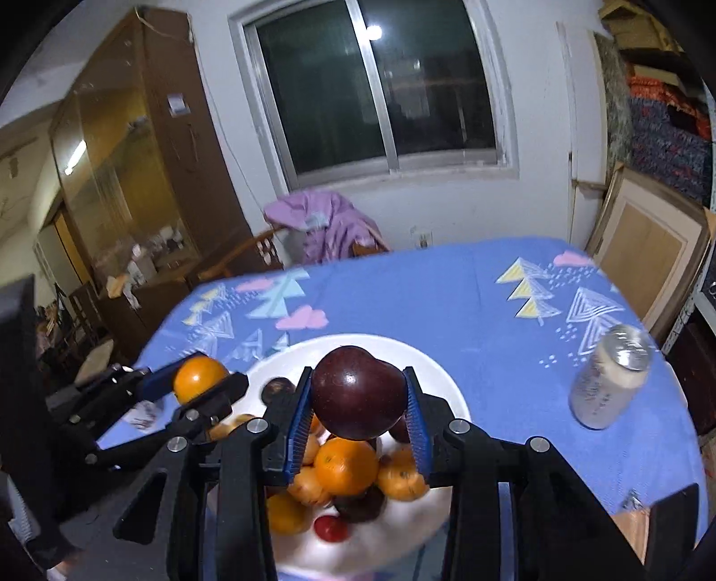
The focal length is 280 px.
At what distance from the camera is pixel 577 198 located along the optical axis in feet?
3.138

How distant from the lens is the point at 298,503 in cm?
17.3

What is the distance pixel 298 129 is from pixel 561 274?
53.72 inches

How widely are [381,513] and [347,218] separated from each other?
92.4 centimetres

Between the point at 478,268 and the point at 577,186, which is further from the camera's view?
the point at 577,186

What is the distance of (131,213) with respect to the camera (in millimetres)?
1050

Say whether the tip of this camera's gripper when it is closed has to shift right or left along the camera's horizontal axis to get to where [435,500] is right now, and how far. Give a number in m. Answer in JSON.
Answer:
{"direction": "right", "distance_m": 0.057}

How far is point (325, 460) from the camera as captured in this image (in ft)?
0.563

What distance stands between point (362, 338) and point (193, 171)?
117.1 centimetres

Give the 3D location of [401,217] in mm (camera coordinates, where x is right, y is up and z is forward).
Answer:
(195, 416, 1253)

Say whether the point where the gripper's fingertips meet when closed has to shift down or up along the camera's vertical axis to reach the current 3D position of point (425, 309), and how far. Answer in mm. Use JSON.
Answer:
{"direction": "up", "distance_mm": 30}

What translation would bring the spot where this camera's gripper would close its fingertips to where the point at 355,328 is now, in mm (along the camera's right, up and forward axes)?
(-7, 4, 252)

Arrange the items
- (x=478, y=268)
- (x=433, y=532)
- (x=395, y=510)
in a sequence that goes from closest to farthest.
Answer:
(x=433, y=532) < (x=395, y=510) < (x=478, y=268)

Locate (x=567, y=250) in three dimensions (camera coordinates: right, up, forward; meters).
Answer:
(0.376, 0.098, 0.389)

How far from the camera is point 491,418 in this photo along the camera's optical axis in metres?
0.230

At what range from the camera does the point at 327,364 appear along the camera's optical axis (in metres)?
0.105

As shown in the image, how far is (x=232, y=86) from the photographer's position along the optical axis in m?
0.915

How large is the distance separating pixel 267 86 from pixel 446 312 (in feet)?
4.685

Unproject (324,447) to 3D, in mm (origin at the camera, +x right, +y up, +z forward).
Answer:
(-26, -104, 180)

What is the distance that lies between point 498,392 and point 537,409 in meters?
0.048

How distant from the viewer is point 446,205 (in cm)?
117.5

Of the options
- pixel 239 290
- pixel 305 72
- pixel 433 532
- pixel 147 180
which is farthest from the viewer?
pixel 305 72

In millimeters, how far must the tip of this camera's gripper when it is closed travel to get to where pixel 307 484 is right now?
118

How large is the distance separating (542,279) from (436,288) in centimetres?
17.3

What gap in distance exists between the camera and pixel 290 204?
1.039 metres

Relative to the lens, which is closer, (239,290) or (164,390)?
(164,390)
